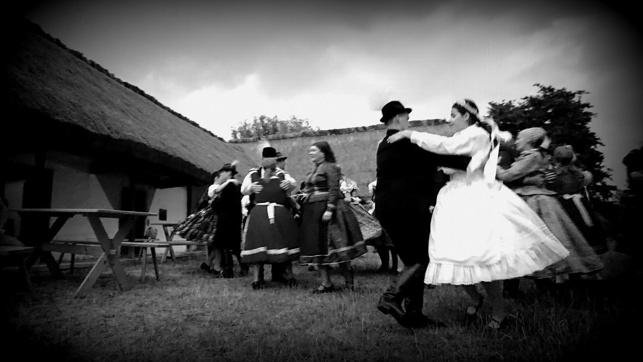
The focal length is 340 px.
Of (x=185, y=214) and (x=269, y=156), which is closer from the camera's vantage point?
(x=269, y=156)

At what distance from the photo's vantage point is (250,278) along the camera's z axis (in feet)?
16.6

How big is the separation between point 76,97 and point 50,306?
437cm

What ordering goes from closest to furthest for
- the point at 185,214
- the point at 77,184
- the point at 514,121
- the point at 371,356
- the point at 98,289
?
the point at 371,356 → the point at 98,289 → the point at 77,184 → the point at 185,214 → the point at 514,121

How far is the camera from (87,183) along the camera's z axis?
7.14 m

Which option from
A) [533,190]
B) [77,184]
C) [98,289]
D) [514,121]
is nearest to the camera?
[533,190]

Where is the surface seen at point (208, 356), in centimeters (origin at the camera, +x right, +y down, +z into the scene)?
(-64, 100, 193)

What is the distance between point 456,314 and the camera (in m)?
2.72

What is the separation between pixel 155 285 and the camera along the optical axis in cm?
434

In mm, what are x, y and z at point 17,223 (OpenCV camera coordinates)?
(-5125, 724, 5684)

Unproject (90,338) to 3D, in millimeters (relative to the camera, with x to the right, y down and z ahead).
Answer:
(-1527, 1036, 2227)

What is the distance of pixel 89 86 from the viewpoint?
7.07 m

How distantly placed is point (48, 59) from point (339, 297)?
7.20 metres

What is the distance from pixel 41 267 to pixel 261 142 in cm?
411

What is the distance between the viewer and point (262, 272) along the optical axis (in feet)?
14.3

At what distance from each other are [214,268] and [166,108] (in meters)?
8.23

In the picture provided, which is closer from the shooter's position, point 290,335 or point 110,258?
point 290,335

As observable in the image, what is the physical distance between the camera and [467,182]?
2.36m

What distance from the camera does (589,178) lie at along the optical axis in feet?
13.2

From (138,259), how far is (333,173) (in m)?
5.11

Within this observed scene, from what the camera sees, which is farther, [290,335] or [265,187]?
[265,187]

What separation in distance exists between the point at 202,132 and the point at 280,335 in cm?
1236

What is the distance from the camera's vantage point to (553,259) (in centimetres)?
205
